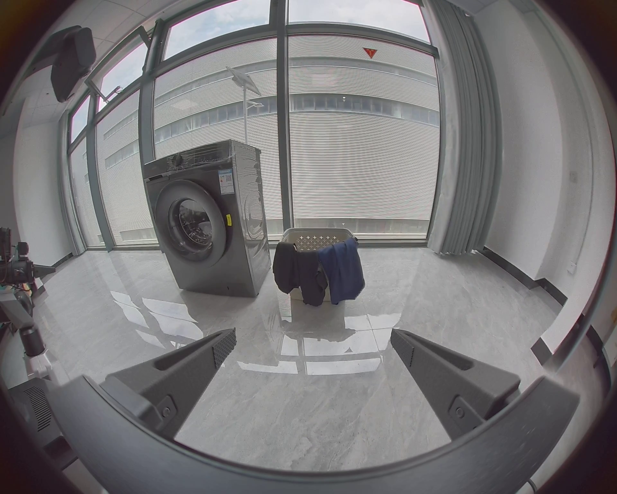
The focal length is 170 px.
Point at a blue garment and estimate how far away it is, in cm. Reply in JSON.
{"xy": [339, 260], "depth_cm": 74.3}
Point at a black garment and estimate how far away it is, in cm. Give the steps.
Pixel: (294, 268)
Opposite edges: (273, 265), (327, 281)
Size in the image = √((327 - 273)² + (281 - 265)²) = 56 px
Real size ≈ 26.7 cm
Depth = focal length × real size / size in the image = 170 × 26.7 / 56 = 81.1 cm
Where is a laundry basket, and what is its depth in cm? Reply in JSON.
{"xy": [307, 239], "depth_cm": 102.5}
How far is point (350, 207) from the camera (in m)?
1.508
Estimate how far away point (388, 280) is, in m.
1.077
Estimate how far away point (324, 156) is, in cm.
132.5
